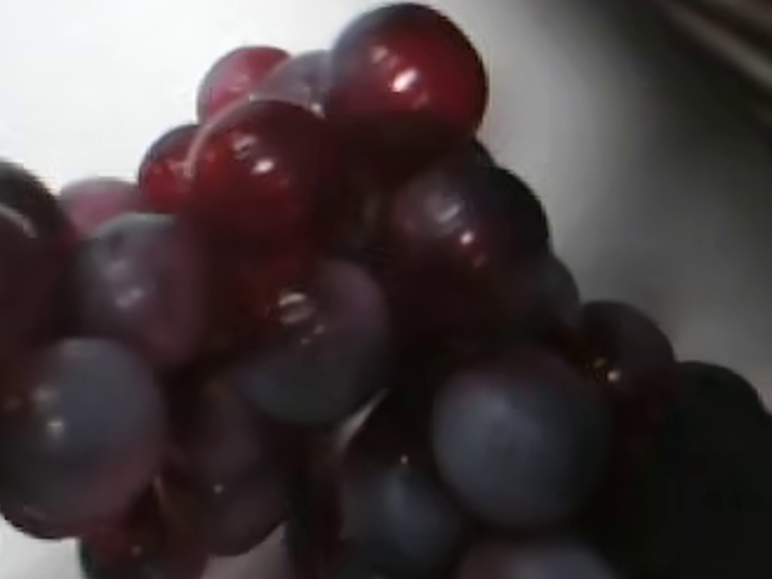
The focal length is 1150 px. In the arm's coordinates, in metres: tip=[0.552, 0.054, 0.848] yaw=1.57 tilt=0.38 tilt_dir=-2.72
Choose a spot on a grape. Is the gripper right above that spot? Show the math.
Grape: pixel (328, 255)
Spot straight below the gripper: (331, 449)
Offset right in the picture: about 0.000 m
Offset up in the picture: about 0.022 m
Picture right, in the arm's axes = (cos(yaw), sin(yaw)) = (cos(1.57), sin(1.57)) = (0.001, 1.000)
Picture up, in the arm's axes = (-sin(yaw), cos(yaw)) = (-1.000, 0.001)
Move = offset right * picture right + offset up * picture up = 0.000 * (0.001, 1.000) + 0.022 * (-1.000, 0.001) = (-0.022, 0.000) m
Goal = tip + move = (0.552, 0.054) + (-0.022, 0.000) = (0.530, 0.054) m
Distance to move = sqrt((-0.022)^2 + 0.000^2) = 0.022 m
Lined up (within 0.02 m)? 0.022 >= 0.02, so no
